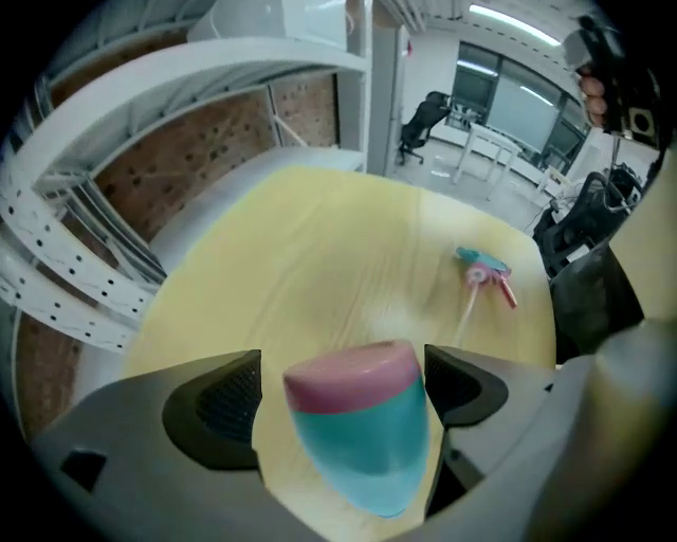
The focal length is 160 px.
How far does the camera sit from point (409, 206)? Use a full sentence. Point (409, 206) has a depth from the camera of 24.1 cm.
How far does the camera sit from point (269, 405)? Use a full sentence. Point (269, 405) has a depth from the camera of 11.2 cm.
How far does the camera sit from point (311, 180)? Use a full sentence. Point (311, 180) has a depth from the camera of 28.7 cm.
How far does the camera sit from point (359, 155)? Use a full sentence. Point (359, 155) has a depth from the camera of 66.9 cm.
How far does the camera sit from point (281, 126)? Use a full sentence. Point (281, 126) has a depth from the camera of 72.6 cm.
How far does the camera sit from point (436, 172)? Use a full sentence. Point (436, 172) has a depth from the camera of 184.4 cm.
